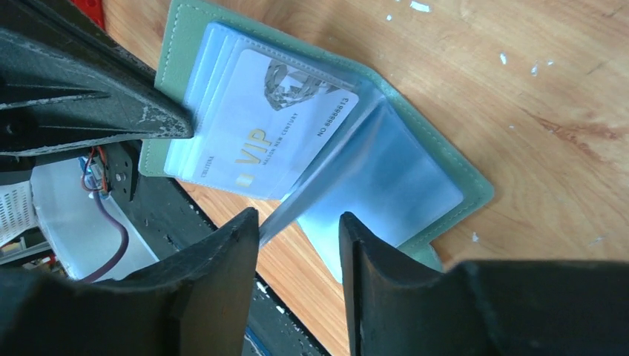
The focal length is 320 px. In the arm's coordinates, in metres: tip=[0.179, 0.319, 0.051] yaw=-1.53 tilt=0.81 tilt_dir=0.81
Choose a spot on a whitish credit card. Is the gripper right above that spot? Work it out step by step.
Whitish credit card: at (282, 111)
Spot straight below the gripper: (334, 194)
Offset right in the image ≈ -0.008 m
Offset up in the image ≈ 0.047 m
Image right, in the arm's axes = (cos(yaw), sin(yaw)) = (cos(-1.53), sin(-1.53)) = (0.041, -0.999)
Image up, in the arm's axes = (-sin(yaw), cos(yaw)) = (0.999, 0.041)
Move = offset right × image right + offset up × image up = -0.008 × (0.041, -0.999) + 0.047 × (0.999, 0.041) = (0.047, 0.010) m
Goal = tip + move = (0.179, 0.319) + (0.047, 0.010) = (0.226, 0.329) m
Length of the move = √(0.047² + 0.010²) = 0.048 m
Lined up (within 0.02 m)? 0.048 ≥ 0.02, so no
